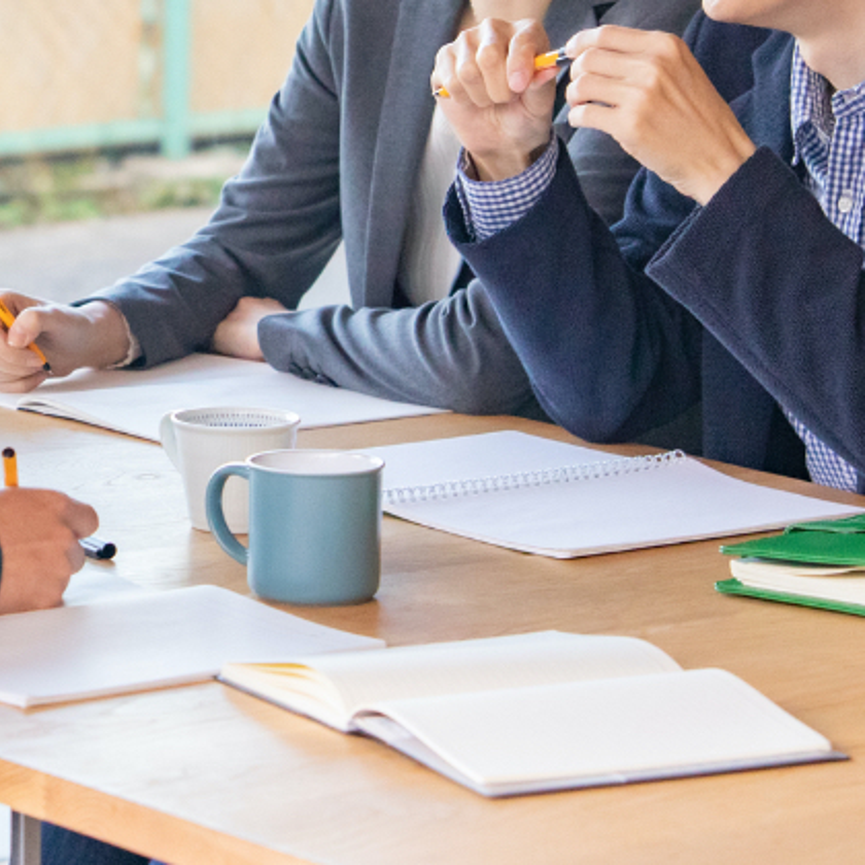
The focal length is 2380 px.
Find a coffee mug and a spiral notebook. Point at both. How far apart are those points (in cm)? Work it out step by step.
Coffee mug: pixel (305, 526), depth ≈ 136.6 cm
Spiral notebook: pixel (577, 495), depth ≈ 157.0 cm
Offset across the image ≈ 18.7 cm
Depth offset = 157.0 - 136.6 = 20.4 cm
Straight-line distance = √(offset across the image² + depth offset²) = √(18.7² + 20.4²) = 27.7 cm
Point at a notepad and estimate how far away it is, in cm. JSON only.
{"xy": [542, 713], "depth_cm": 119.0}
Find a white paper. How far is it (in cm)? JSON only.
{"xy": [157, 394], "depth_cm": 185.7}
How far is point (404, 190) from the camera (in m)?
2.07
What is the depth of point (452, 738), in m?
1.17
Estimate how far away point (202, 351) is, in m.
2.09
